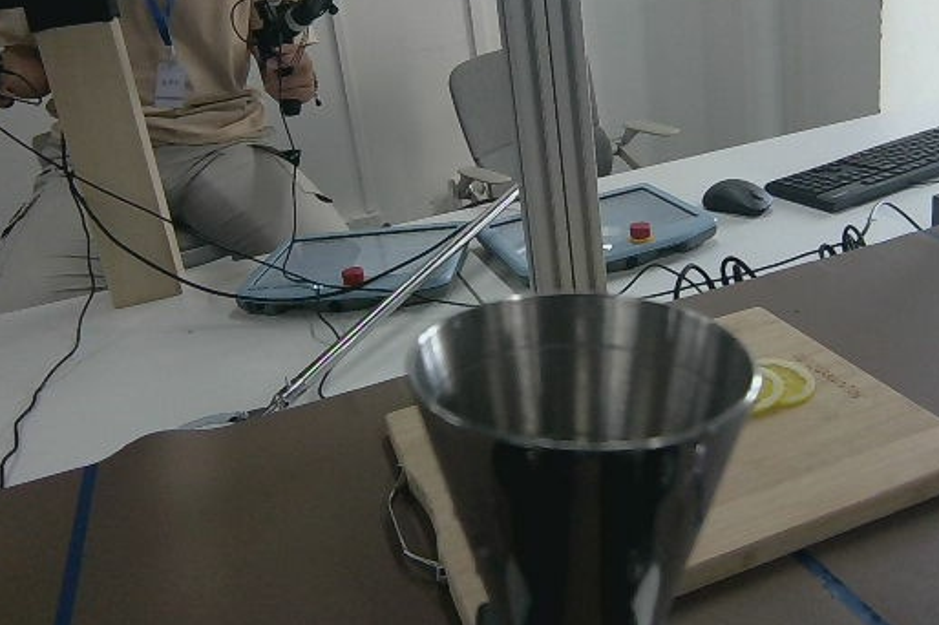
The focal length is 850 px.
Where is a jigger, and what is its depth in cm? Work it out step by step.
Position in the image: (559, 510)
Endpoints: (439, 462), (726, 462)
Span in the image = 726 - 439 = 287 px
Real span: about 7.0 cm
Distance = focal length * real span / span in the image = 850 * 7.0 / 287 = 20.7 cm
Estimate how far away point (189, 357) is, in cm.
103.8
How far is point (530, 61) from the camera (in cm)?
66.0
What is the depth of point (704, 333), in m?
0.241
